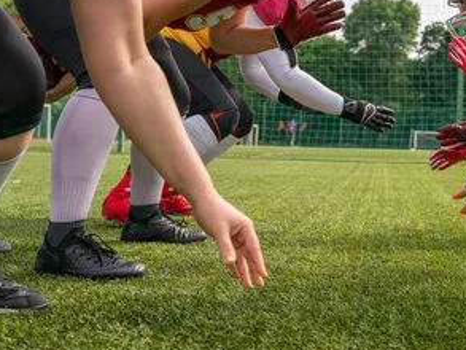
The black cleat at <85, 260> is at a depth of 2.26 m.
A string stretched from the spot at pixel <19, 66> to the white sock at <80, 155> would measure 0.57 m.
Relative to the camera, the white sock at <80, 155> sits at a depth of 2.38 m.
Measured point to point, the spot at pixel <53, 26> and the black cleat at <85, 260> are 0.52 m apart.
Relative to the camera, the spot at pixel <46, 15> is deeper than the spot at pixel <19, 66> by 0.56 m.
